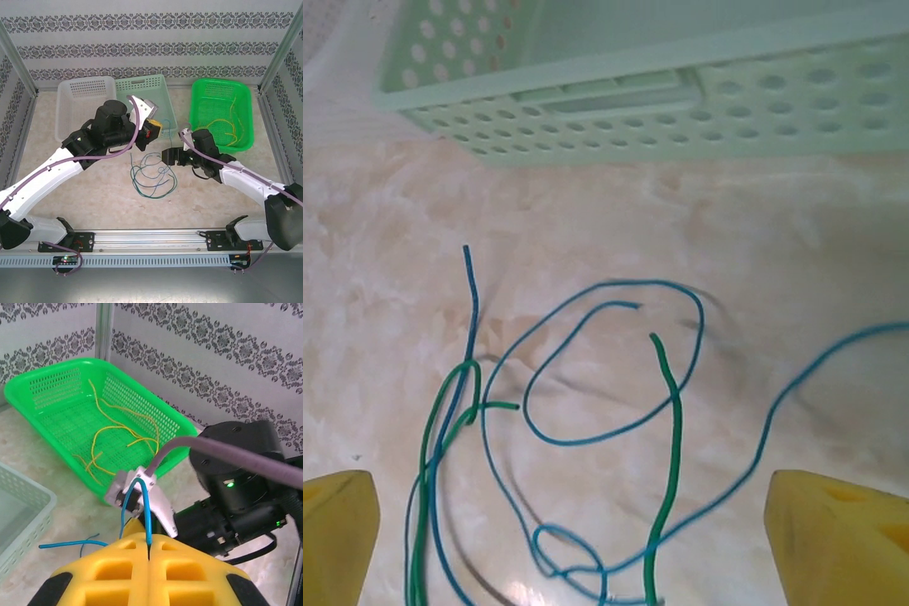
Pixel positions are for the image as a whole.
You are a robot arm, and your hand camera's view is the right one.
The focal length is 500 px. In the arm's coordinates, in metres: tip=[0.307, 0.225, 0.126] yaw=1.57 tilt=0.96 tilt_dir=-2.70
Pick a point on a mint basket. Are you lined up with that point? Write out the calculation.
Mint basket: pixel (697, 101)
Going straight down, the gripper lands at: (729, 500)
Error right in the picture ≈ 0.021 m (as if seen from straight overhead; perspective puts the point's pixel left of the landing spot)
Error up in the picture ≈ 0.133 m
Picture right, in the arm's axes = (cos(yaw), sin(yaw)) = (cos(1.57), sin(1.57)) = (0.001, 1.000)
Picture up, in the arm's axes = (-sin(yaw), cos(yaw)) = (-1.000, 0.001)
Move = error right × picture right + error up × picture up = 0.021 × (0.001, 1.000) + 0.133 × (-1.000, 0.001) = (-0.133, 0.021) m
New position = tip + move = (0.307, 0.225) + (-0.133, 0.021) = (0.174, 0.246) m
Length of the move = √((-0.133)² + 0.021²) = 0.135 m
Lined up (within 0.02 m)? 0.135 ≥ 0.02, so no
